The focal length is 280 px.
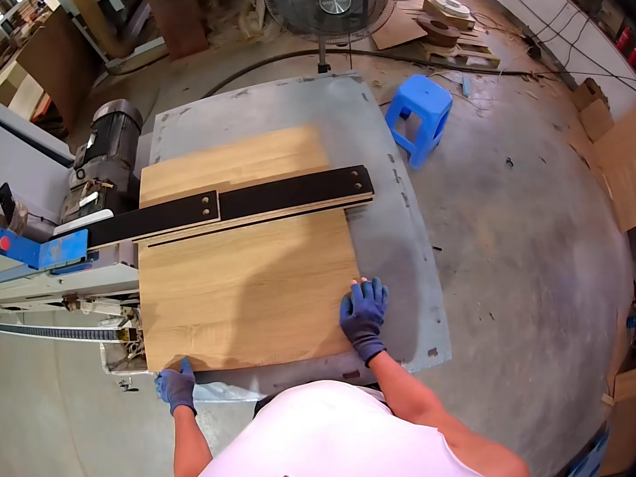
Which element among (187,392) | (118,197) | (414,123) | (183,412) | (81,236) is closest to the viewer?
(183,412)

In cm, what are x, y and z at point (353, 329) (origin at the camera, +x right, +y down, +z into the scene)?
(8.2, 19.9, 58.3)

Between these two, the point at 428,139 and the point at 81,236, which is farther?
the point at 428,139

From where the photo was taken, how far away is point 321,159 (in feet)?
2.316

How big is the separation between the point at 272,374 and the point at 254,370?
1.76 inches

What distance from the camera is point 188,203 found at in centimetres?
58.2

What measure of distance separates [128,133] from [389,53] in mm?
1997

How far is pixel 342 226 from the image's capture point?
0.695 meters

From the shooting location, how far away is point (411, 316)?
0.659 metres

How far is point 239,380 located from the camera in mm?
588

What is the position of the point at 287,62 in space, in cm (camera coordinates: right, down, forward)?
(-18.6, -133.0, 177.1)

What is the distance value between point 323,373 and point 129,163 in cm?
95.7

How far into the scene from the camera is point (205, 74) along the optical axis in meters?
1.800

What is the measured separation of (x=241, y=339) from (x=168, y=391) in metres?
0.221

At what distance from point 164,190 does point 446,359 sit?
928 mm

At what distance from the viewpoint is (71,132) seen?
1599 mm

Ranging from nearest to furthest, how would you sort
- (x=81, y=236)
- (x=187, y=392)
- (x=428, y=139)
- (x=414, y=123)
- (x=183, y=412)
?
(x=183, y=412)
(x=187, y=392)
(x=81, y=236)
(x=428, y=139)
(x=414, y=123)

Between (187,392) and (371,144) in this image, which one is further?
(371,144)

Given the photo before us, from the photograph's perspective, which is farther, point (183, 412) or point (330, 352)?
point (330, 352)

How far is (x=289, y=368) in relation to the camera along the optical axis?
60.7 centimetres

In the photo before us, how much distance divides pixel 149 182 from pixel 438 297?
900 mm

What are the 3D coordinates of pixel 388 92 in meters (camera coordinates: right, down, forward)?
(0.541, -1.038, 1.749)

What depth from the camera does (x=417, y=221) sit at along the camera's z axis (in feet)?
2.360
